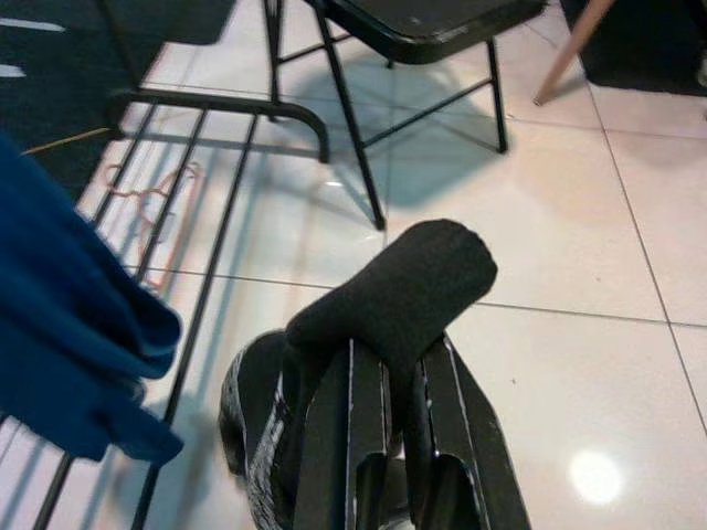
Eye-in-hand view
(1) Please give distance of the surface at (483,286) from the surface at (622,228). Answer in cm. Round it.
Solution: About 108 cm apart.
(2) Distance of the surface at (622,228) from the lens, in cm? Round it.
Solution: About 101 cm.
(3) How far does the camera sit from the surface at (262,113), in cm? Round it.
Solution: Around 95 cm.
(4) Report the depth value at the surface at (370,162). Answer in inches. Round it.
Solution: Looks like 42 in.
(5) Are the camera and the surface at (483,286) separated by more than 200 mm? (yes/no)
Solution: No
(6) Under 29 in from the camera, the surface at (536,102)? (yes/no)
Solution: No
